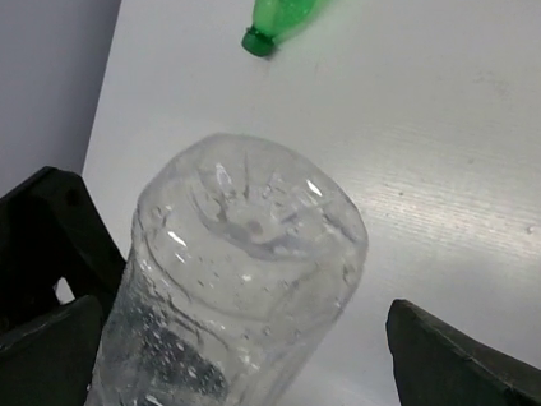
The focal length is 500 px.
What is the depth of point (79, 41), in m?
0.737
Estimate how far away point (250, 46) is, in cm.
52.4
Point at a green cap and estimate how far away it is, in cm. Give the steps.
Position in the image: (257, 44)
Endpoints: (245, 35), (271, 52)
Span in pixels = sqrt((271 - 245)^2 + (52 - 35)^2) = 31 px
Real span: about 3.2 cm
Depth = focal length * real span / span in pixels = 500 * 3.2 / 31 = 51.6 cm
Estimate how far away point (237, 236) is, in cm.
12.6
